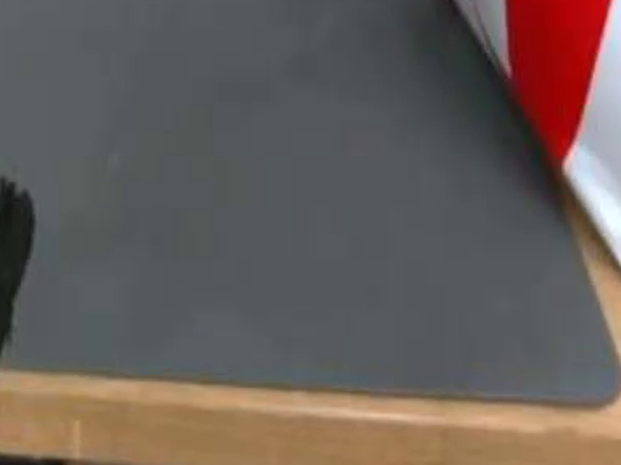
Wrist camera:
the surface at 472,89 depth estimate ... 435mm
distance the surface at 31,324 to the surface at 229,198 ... 99mm
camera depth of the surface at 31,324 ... 295mm
